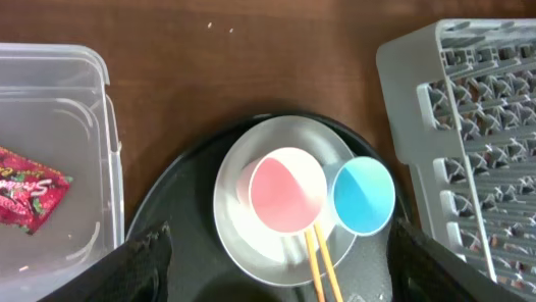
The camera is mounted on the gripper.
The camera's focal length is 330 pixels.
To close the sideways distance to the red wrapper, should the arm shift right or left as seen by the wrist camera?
left

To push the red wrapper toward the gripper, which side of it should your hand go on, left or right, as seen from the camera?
left

